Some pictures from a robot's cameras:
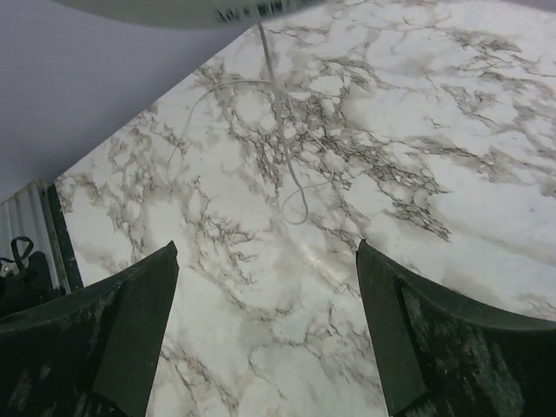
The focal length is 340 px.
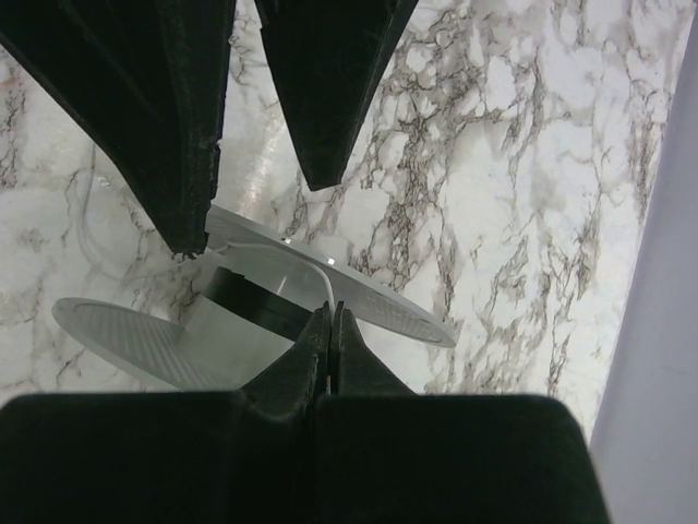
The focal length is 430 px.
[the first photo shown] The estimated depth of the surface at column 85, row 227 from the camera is 0.533 m.
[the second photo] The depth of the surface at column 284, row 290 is 0.208 m.
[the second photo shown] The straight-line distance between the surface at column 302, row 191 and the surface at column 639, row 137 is 0.432 m.
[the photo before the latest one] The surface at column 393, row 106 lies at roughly 0.446 m from the camera.
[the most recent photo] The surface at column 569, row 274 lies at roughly 0.468 m from the camera.
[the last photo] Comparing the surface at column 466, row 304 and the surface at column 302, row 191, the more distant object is the surface at column 466, row 304.
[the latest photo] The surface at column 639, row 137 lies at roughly 0.515 m from the camera.
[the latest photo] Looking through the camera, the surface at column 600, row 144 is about 0.490 m away.
